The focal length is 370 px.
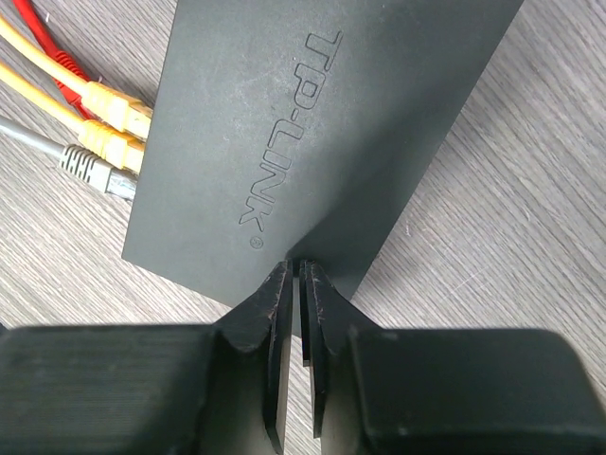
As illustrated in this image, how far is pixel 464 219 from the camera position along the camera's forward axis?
160 millimetres

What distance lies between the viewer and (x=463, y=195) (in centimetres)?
15.7

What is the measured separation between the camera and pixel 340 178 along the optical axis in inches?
5.23

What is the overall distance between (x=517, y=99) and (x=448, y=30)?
2.01 inches

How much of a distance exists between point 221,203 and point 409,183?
0.070 metres

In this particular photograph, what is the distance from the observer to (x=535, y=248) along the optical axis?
0.516 feet

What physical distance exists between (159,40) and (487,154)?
14.8cm

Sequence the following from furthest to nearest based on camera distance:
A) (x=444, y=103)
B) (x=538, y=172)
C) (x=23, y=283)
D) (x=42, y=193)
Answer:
1. (x=23, y=283)
2. (x=42, y=193)
3. (x=538, y=172)
4. (x=444, y=103)

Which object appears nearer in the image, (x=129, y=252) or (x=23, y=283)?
(x=129, y=252)

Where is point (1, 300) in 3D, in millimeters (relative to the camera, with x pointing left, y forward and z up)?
(190, 230, -46)

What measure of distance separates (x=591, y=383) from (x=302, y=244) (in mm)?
115

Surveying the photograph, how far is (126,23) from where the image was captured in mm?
162

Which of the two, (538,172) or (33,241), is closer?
(538,172)

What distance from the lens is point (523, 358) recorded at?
0.033 m

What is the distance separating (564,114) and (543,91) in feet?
0.040

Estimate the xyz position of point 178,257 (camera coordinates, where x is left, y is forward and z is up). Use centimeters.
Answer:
(5.2, 15.3, -1.3)

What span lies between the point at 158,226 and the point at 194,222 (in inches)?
0.62

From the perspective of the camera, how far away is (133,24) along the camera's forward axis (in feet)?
0.529

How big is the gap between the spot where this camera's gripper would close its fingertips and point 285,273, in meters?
0.019

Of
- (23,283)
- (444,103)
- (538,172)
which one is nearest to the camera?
(444,103)

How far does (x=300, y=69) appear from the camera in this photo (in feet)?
0.397

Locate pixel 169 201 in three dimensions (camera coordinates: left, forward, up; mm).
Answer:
(53, 145, 10)

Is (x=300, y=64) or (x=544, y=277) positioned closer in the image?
(x=300, y=64)

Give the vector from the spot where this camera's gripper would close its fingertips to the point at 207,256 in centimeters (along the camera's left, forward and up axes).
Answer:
(3.7, 0.2, 0.6)

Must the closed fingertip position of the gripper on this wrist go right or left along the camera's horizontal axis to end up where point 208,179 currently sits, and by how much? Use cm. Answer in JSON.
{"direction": "left", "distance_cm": 3.3}

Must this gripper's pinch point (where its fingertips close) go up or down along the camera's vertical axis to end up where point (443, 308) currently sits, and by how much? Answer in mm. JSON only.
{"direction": "down", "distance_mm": 20}

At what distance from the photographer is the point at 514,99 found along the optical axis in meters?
0.142
